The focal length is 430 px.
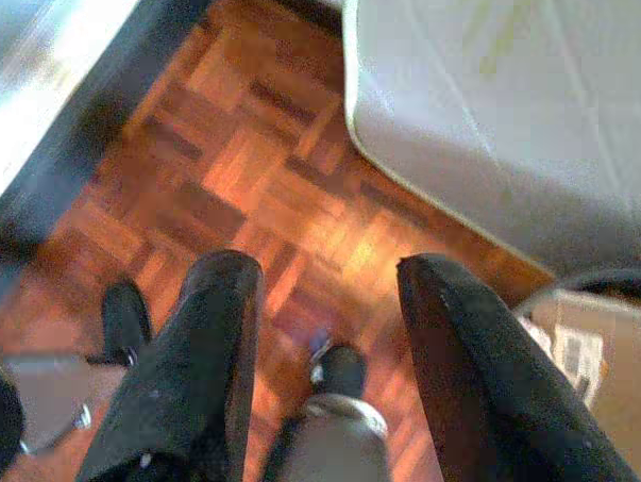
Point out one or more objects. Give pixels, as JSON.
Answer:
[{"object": "brown cardboard box", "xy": [592, 351]}]

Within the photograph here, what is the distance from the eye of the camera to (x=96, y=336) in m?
0.701

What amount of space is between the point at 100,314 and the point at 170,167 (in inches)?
10.43

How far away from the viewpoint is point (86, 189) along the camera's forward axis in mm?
725

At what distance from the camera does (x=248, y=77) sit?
2.350 feet

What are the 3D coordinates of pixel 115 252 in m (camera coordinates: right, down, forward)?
(-0.338, 0.019, 0.713)

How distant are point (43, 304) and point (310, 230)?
18.18 inches

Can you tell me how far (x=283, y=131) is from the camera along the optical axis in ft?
2.296

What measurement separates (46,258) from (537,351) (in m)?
0.821

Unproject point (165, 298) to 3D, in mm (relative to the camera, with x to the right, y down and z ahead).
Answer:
(-250, 92, 698)

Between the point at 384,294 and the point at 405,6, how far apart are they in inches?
17.26

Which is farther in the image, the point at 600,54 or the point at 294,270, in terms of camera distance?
the point at 294,270

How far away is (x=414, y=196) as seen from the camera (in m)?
0.663

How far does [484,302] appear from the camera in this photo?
0.241 ft

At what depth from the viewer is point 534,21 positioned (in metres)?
0.230

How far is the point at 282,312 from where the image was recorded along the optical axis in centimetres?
67.1

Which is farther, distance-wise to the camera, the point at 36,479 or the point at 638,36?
the point at 36,479

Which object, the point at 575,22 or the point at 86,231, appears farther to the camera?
the point at 86,231
